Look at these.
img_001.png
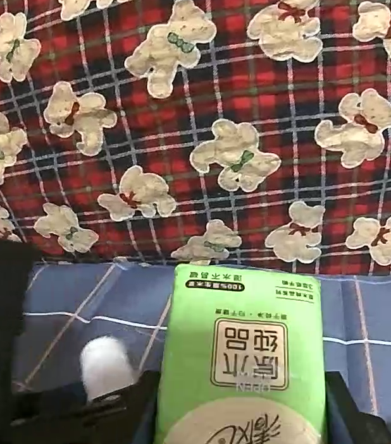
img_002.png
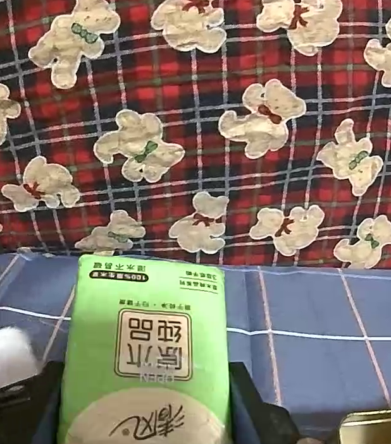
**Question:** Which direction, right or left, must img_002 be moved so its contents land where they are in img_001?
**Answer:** right

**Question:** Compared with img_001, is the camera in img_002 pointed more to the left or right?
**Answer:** right

